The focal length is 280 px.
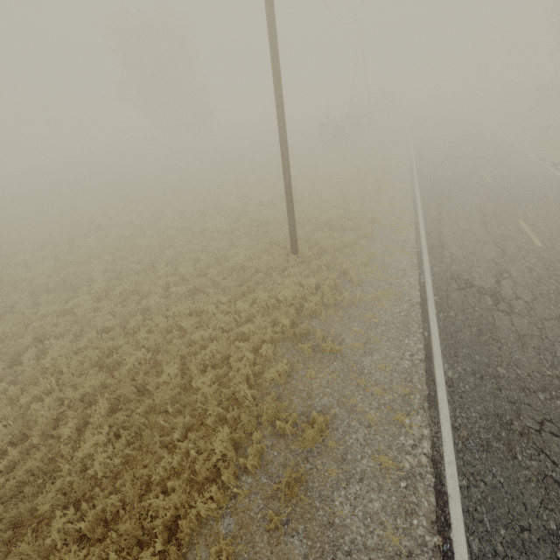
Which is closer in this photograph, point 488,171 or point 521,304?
point 521,304

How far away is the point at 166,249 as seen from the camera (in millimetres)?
12820

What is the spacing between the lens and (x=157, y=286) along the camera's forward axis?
1066 cm

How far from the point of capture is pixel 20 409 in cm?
673

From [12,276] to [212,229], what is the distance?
8.95 m

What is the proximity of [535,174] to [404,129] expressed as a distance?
20.1m

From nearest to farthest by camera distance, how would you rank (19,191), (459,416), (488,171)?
(459,416)
(488,171)
(19,191)

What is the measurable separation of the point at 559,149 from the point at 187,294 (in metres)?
26.7

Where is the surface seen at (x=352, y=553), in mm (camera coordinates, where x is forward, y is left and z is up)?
(4164, -1074, -4066)

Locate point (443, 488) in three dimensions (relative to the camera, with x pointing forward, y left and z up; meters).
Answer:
(4.59, -2.67, -3.42)

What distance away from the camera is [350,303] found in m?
8.77

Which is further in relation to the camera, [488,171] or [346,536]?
[488,171]

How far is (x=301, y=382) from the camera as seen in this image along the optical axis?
663 cm

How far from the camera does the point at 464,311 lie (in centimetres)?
766

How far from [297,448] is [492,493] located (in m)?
3.18

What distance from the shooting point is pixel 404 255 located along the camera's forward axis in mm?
10695

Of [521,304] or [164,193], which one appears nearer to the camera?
[521,304]

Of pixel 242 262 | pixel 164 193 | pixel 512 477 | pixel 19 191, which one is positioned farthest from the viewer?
pixel 19 191
